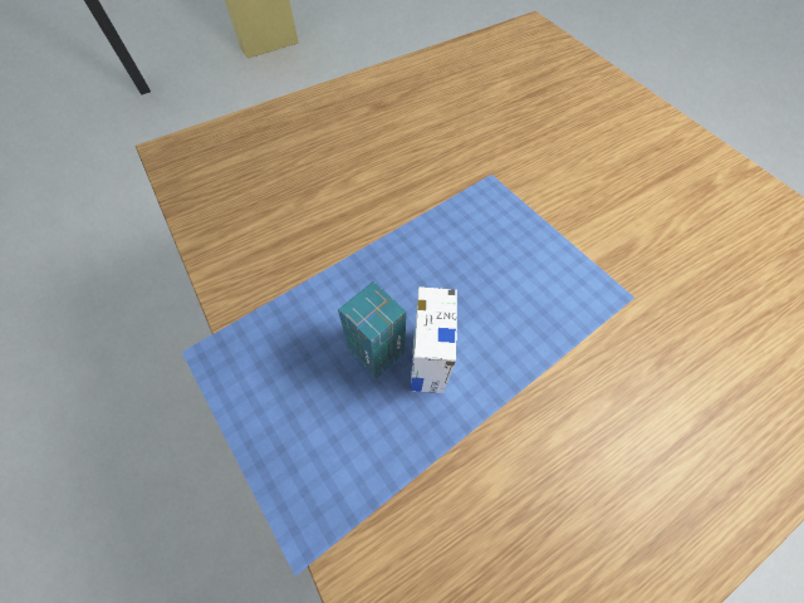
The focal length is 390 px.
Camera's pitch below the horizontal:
61°
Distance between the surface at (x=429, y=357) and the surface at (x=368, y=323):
6.7 cm
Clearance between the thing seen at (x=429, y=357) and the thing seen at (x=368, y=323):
1.0 cm
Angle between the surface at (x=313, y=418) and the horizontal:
0°
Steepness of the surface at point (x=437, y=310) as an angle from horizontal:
0°
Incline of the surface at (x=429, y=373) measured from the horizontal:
90°
